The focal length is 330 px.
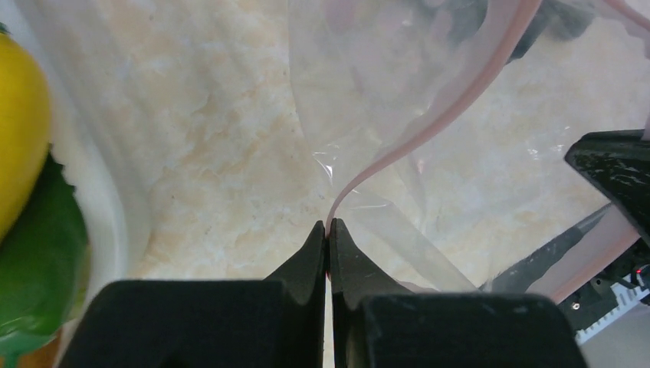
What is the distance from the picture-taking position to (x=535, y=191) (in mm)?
385

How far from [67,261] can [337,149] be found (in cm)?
24.3

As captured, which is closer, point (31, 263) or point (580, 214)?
point (31, 263)

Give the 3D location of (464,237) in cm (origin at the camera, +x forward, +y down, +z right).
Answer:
(36.9, 5.9, 15.0)

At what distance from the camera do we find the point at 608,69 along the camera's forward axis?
0.400 metres

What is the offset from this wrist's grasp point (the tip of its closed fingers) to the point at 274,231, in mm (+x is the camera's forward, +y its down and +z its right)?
(178, 27, -55)

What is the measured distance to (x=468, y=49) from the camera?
35.7cm

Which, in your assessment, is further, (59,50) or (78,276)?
(59,50)

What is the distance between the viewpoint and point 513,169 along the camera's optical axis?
379 mm

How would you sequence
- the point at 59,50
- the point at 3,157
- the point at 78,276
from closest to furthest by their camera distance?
the point at 3,157, the point at 78,276, the point at 59,50

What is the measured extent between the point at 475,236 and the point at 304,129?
22.5cm

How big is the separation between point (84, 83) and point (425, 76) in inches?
13.05

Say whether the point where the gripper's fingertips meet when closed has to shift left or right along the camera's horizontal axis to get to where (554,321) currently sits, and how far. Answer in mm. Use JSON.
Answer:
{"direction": "right", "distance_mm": 22}

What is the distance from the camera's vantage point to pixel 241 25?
0.315m

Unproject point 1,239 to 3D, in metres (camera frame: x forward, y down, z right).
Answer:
(0.138, 0.023, -0.138)

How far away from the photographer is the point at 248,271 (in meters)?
0.324

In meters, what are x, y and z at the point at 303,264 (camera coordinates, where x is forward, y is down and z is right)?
(0.094, 0.023, -0.008)

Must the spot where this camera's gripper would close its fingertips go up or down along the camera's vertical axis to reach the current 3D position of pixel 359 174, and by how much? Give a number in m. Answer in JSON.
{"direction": "up", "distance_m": 0.029}

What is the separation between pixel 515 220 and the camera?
1.251ft

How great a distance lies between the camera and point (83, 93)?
28.9 centimetres

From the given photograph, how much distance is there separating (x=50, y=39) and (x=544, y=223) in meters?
0.535

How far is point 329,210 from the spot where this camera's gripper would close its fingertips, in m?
0.188

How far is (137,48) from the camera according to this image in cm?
29.8

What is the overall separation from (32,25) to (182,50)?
0.116 meters

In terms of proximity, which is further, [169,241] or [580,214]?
[580,214]

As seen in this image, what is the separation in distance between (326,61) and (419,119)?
12.0 cm

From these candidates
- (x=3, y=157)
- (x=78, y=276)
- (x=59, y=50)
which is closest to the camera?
(x=3, y=157)
